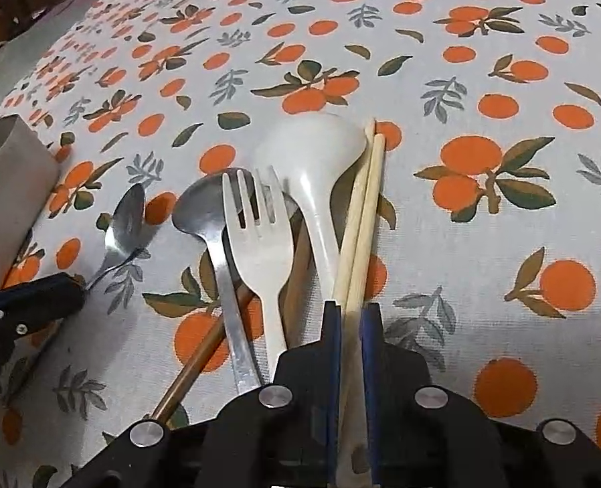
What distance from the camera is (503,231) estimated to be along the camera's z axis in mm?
145

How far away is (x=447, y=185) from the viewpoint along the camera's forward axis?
164 millimetres

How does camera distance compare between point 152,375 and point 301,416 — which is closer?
point 301,416

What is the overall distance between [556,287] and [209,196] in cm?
15.4

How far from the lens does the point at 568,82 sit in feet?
0.572

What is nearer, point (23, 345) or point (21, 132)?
point (23, 345)

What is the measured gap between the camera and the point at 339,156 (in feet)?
0.552

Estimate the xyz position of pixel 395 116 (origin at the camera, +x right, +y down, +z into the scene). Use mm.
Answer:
(47, -63, 195)

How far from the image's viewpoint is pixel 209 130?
234mm

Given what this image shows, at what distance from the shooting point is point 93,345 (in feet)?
0.576

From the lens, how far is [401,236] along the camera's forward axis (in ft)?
0.519

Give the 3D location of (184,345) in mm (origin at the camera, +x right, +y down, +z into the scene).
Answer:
(-48, 42, 162)

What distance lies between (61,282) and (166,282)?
56 mm

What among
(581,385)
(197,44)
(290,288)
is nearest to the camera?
(581,385)

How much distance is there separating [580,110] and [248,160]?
0.173 m

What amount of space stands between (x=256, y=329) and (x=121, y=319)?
0.071 metres

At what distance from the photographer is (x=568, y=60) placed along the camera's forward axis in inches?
7.21

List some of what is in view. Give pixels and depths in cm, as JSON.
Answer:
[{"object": "white ladle", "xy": [315, 158], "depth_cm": 16.5}, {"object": "white fork", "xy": [258, 232], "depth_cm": 16.1}]
